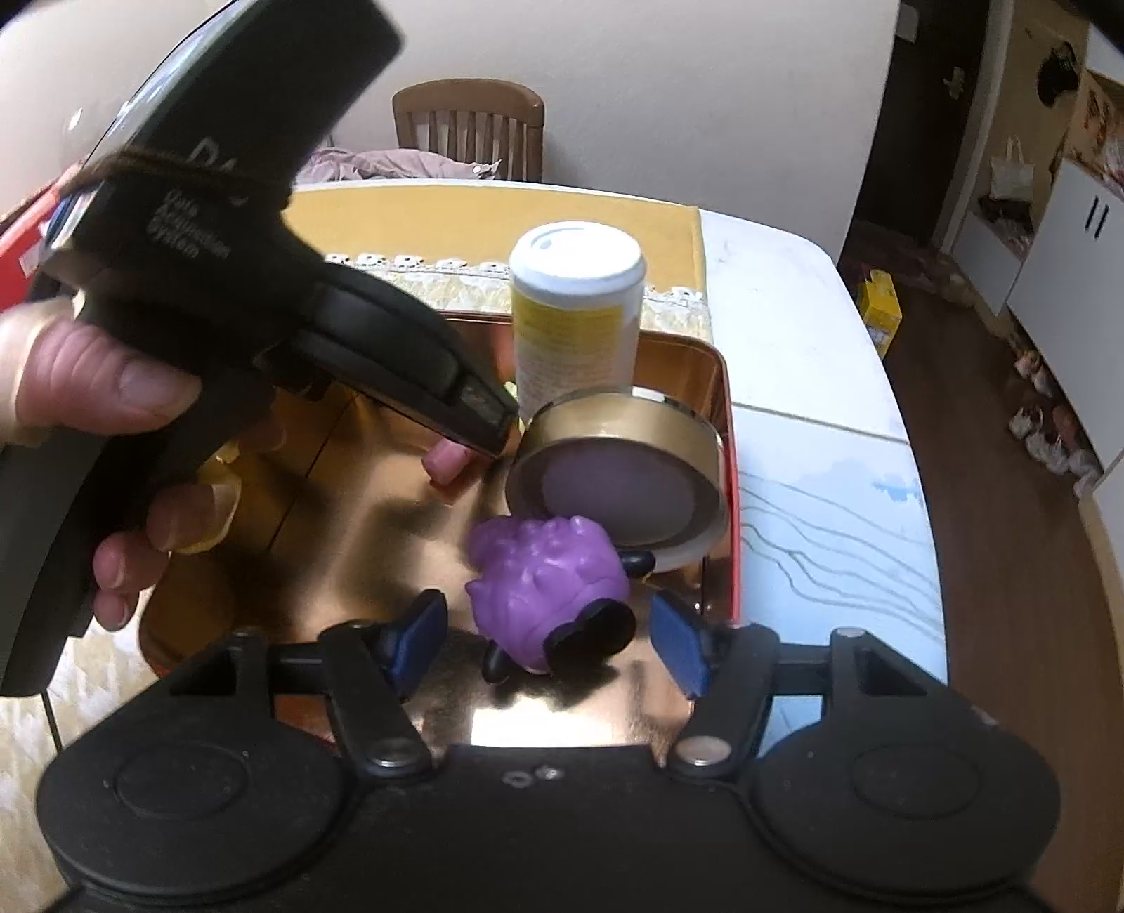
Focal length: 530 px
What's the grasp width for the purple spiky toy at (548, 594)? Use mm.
Approximately 51 mm.

